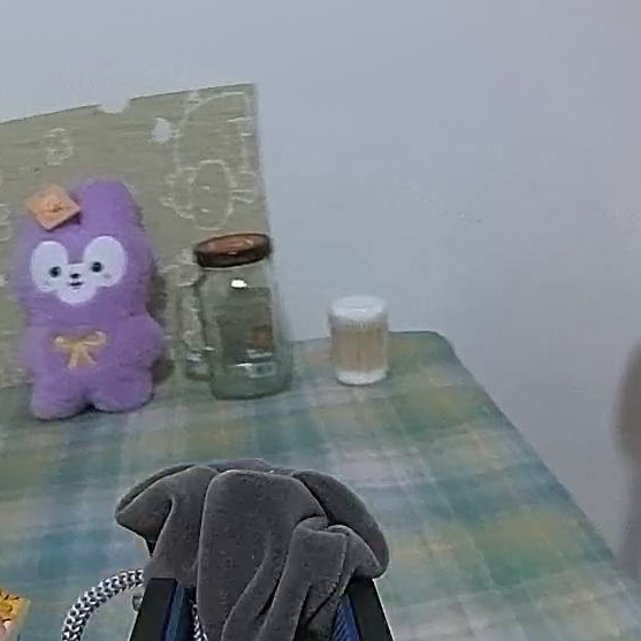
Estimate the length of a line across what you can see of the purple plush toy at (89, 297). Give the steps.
Real size ~ 12.0 cm
Edge pixels: (22, 305), (148, 291)
Size in the image = sqrt((148 - 22)**2 + (305 - 291)**2) = 127 px
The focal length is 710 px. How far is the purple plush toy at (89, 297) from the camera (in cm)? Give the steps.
Distance = focal length * real size / size in the image = 710 * 12.0 / 127 = 67.1 cm
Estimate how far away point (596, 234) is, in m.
0.735
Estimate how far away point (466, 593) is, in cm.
39.3
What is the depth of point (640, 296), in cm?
77.3
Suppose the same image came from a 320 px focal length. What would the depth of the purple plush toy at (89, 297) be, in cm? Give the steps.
Distance = focal length * real size / size in the image = 320 * 12.0 / 127 = 30.2 cm
